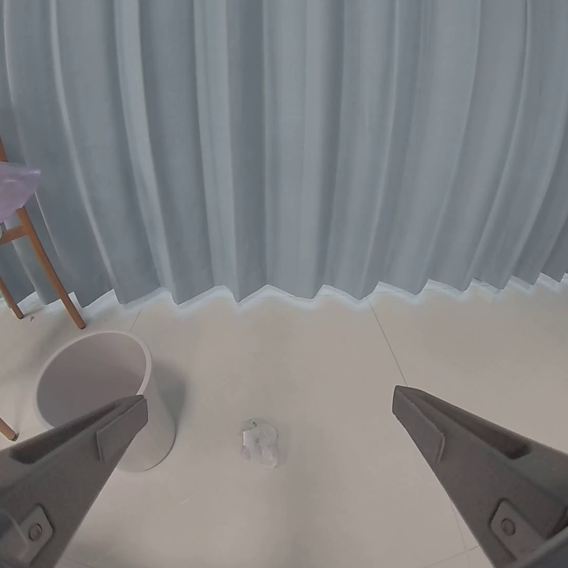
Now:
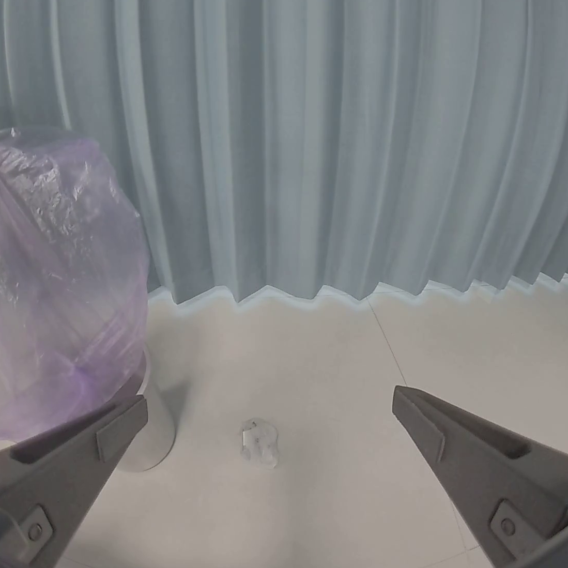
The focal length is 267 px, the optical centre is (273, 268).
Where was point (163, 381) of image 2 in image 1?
[163, 381]
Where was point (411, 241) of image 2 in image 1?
[411, 240]
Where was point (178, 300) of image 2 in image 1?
[178, 300]
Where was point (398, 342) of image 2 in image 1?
[398, 342]
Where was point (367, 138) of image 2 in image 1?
[366, 138]
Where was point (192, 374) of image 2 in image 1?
[192, 374]
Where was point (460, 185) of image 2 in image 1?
[459, 185]
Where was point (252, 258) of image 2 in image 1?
[252, 258]
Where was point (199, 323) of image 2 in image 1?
[199, 323]
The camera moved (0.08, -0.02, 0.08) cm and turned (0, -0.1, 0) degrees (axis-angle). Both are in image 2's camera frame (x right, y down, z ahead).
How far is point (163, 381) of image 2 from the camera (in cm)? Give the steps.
In image 1: (163, 381)
Lens distortion: too large to triangulate
Estimated depth ≈ 63.6 cm
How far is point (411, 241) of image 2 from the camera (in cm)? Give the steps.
In image 1: (411, 240)
Lens distortion: too large to triangulate
Estimated depth ≈ 75.6 cm
